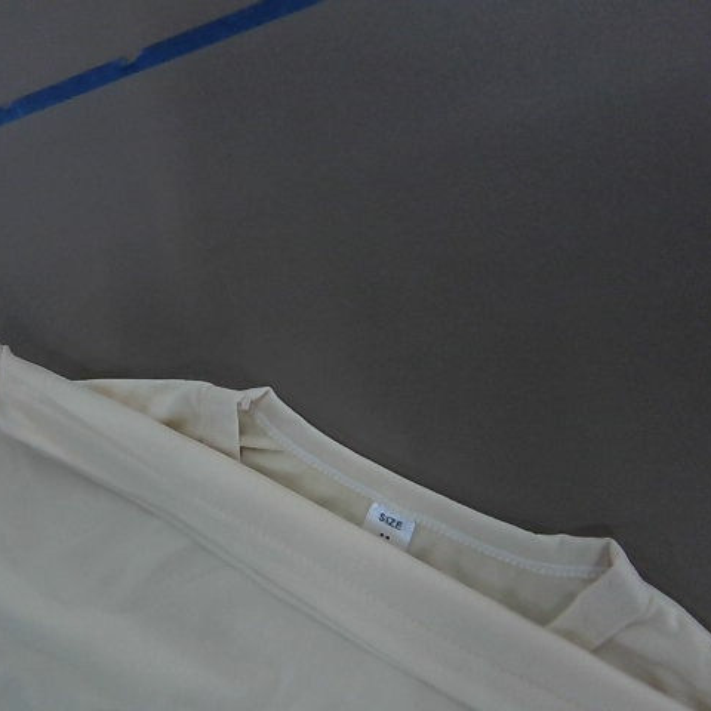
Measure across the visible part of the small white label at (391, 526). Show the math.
Actual size ≈ 2.0 cm
Endpoints: (367, 514), (411, 536)
Size in the image = sqrt((411 - 367)^2 + (536 - 514)^2) = 49 px
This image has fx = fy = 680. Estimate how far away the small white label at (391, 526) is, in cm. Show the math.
Distance from the camera = focal length * actual size / size in the image = 680 * 2.0 / 49 = 27.8 cm
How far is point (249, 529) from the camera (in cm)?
30.9
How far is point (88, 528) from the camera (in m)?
0.343
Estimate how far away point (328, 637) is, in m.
0.303
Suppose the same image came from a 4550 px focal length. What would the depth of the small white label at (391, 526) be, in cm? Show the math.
Distance from the camera = focal length * actual size / size in the image = 4550 * 2.0 / 49 = 185.7 cm
